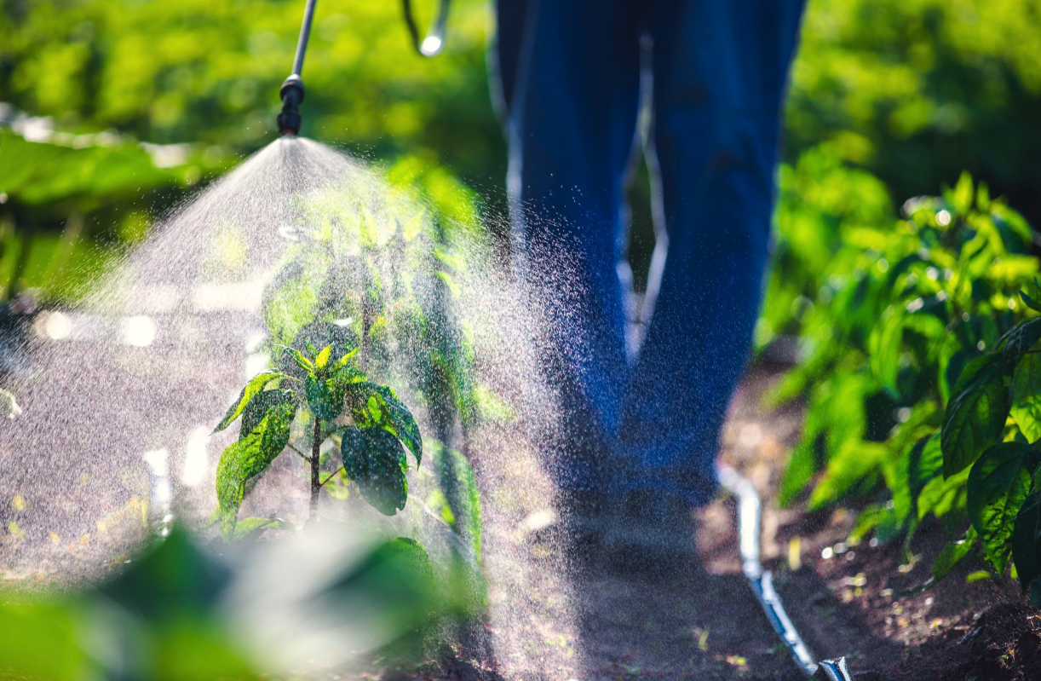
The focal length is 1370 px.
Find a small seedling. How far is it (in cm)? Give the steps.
Position in the image: (324, 418)
Edge pixels: (214, 431), (417, 427)
Size in the image = sqrt((417 - 214)**2 + (431 - 427)**2) = 203 px
Real size ~ 15.8 cm
Distance = focal length * real size / size in the image = 1370 * 15.8 / 203 = 106.6 cm
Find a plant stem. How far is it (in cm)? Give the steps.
Position in the image: (315, 468)
Edge pixels: (313, 519), (317, 417)
Size in the image = sqrt((317 - 313)**2 + (519 - 417)**2) = 102 px
Real size ~ 8.2 cm
Distance = focal length * real size / size in the image = 1370 * 8.2 / 102 = 110.1 cm
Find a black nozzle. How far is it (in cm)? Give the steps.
Position in the image: (290, 106)
Edge pixels: (286, 135), (294, 74)
Size in the image = sqrt((294 - 286)**2 + (135 - 74)**2) = 62 px
Real size ~ 5.8 cm
Distance = focal length * real size / size in the image = 1370 * 5.8 / 62 = 128.2 cm
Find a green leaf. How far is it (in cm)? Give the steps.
Position in the image: (250, 460)
Edge pixels: (221, 531), (285, 403)
Size in the image = sqrt((285 - 221)**2 + (531 - 403)**2) = 143 px
Real size ~ 11.1 cm
Distance = focal length * real size / size in the image = 1370 * 11.1 / 143 = 106.3 cm
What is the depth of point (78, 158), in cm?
175.6
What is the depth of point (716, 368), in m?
1.495
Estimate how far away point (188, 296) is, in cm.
135.0
